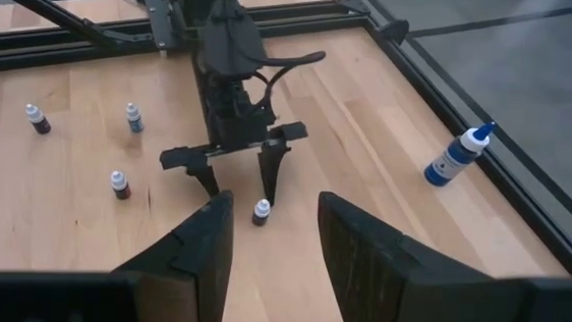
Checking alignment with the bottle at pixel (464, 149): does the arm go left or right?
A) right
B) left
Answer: A
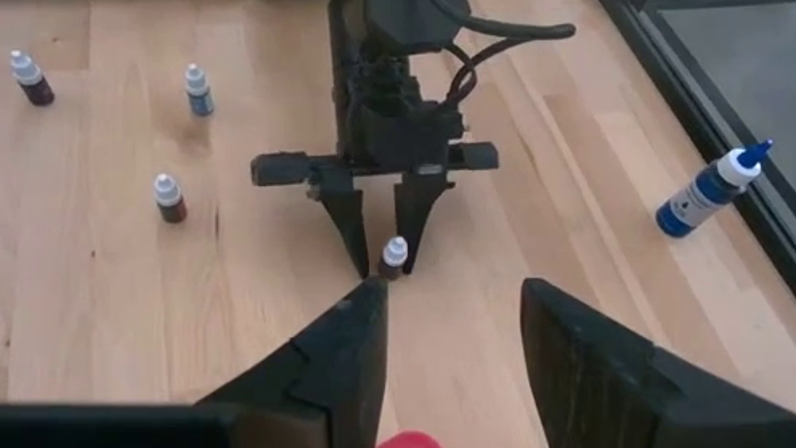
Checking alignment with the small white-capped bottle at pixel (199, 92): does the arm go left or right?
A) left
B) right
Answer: A
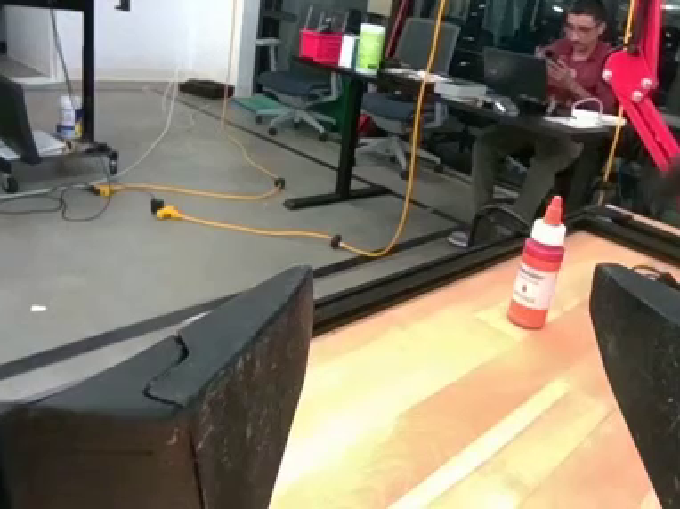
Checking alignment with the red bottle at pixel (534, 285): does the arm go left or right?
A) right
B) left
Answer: A
